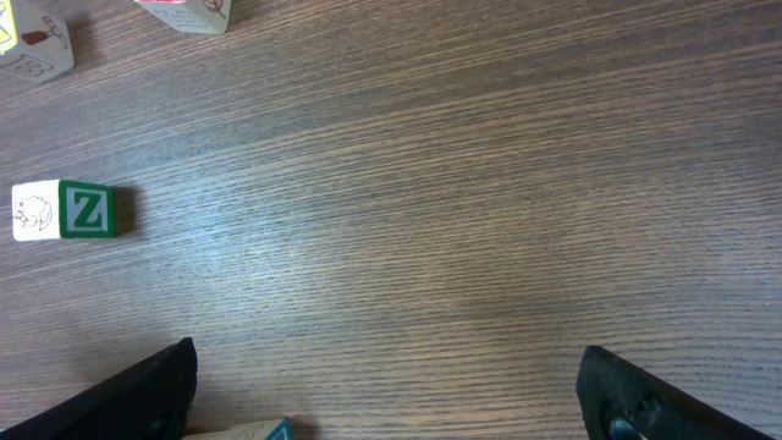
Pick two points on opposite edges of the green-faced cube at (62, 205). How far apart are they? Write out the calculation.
True size ≈ 2.9 cm
Edge pixels: (62, 179), (64, 237)
Size in pixels = √((64 - 62)² + (237 - 179)²) = 58 px
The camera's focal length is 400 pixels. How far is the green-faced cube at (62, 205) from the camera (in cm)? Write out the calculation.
Depth = focal length · true size / size in pixels = 400 · 2.9 / 58 = 20.0 cm
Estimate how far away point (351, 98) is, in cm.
19.3
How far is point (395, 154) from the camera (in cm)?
18.8
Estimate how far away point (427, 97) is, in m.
0.185
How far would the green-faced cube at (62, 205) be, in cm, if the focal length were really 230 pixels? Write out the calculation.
Depth = focal length · true size / size in pixels = 230 · 2.9 / 58 = 11.5 cm
